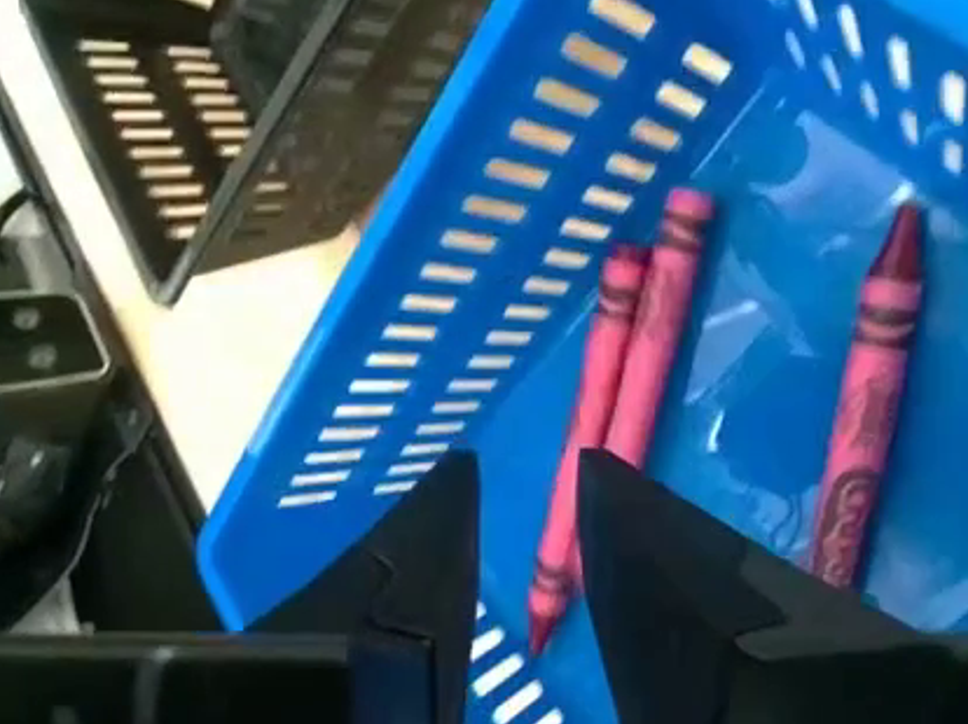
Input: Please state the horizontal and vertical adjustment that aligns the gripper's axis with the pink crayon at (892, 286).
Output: To center the pink crayon at (892, 286) on the tool axis, the gripper moves 5.3 centimeters to the right and 2.5 centimeters up.
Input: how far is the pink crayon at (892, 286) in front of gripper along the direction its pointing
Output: Only counting the approach direction, the pink crayon at (892, 286) is forward of the fingertip plane by 1.2 centimeters.
